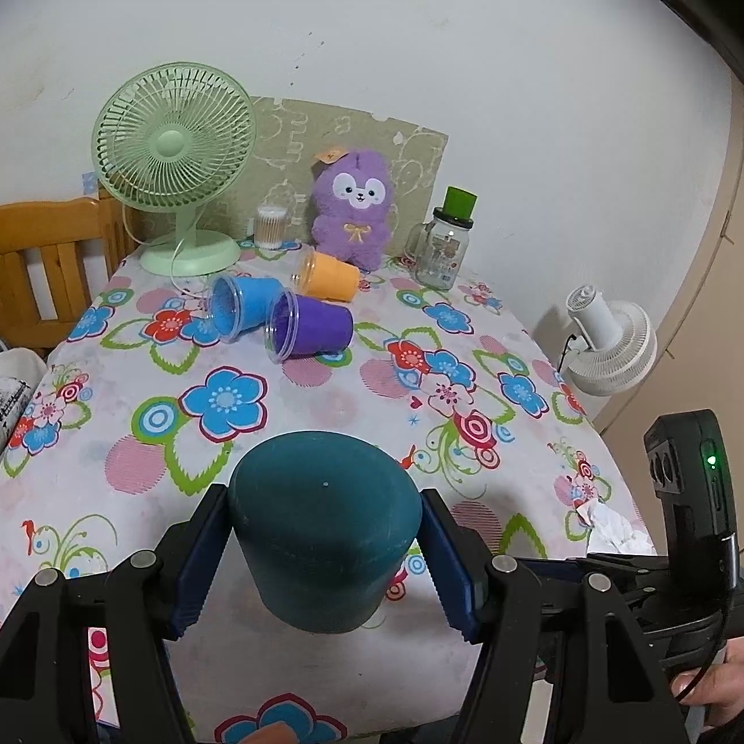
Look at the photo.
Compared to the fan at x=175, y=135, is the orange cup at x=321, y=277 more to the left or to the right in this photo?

Right

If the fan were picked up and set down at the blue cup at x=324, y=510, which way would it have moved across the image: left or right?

Right

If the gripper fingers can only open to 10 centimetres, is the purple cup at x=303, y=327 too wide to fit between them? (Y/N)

N

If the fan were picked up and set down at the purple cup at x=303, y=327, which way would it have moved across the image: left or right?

Right

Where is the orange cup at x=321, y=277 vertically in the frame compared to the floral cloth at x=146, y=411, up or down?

Up

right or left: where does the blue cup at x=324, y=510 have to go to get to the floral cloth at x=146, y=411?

Left

